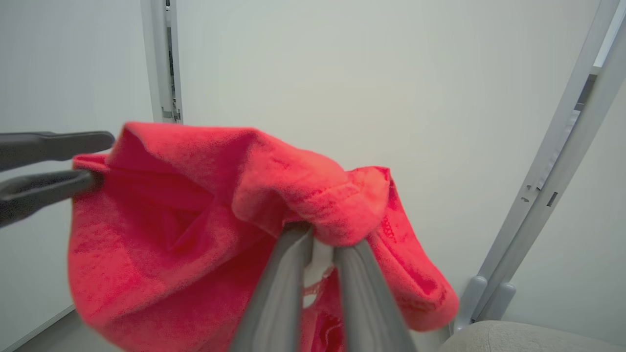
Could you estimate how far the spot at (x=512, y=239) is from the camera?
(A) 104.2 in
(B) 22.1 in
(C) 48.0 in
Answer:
(B)
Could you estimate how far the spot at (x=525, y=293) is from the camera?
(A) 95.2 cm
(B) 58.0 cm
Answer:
(B)
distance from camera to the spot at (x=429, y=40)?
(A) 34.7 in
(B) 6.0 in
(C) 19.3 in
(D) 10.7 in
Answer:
(C)
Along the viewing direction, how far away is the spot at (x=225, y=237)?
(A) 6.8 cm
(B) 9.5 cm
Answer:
(B)
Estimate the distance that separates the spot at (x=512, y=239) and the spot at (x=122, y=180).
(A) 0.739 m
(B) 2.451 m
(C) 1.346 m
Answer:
(A)
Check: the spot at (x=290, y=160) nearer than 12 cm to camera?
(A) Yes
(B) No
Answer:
(A)
